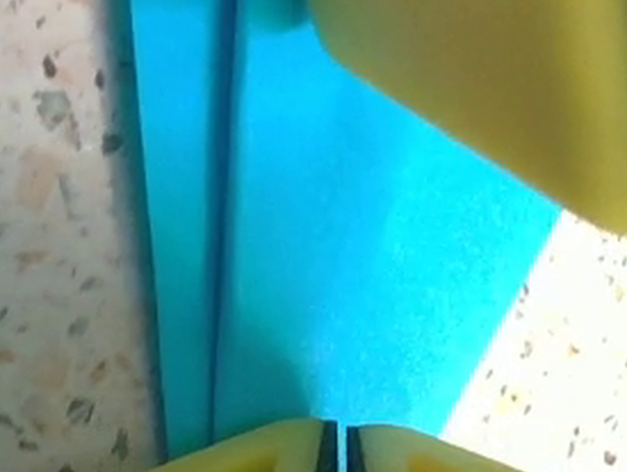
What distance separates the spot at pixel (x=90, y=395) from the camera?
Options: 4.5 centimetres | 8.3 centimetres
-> 8.3 centimetres
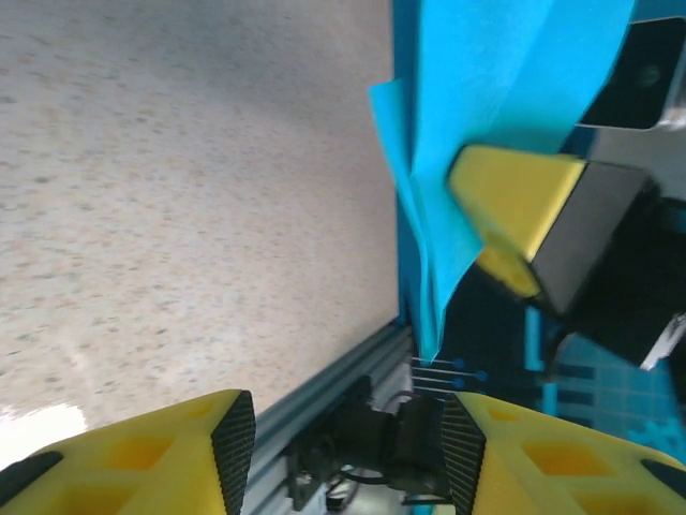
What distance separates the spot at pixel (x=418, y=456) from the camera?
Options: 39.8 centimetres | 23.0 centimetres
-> 39.8 centimetres
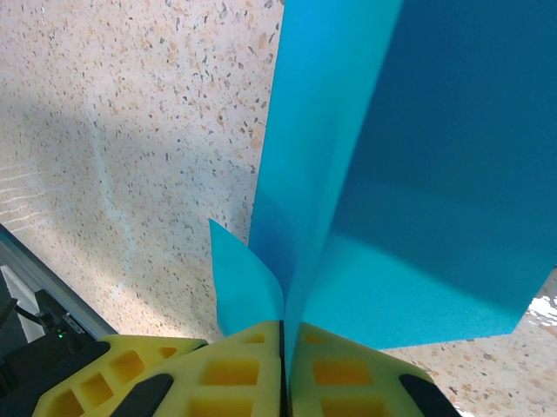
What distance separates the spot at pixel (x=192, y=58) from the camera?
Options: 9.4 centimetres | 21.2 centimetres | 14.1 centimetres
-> 14.1 centimetres
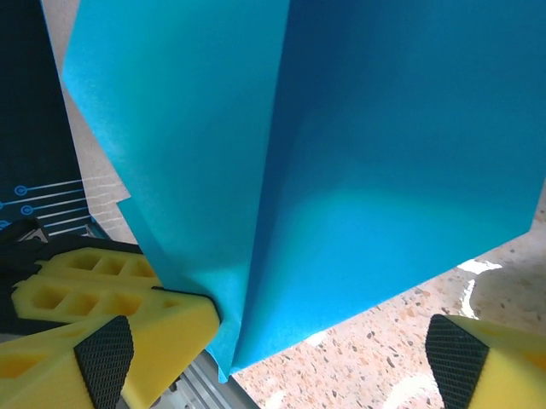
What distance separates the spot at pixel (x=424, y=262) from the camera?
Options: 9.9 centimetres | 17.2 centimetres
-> 9.9 centimetres
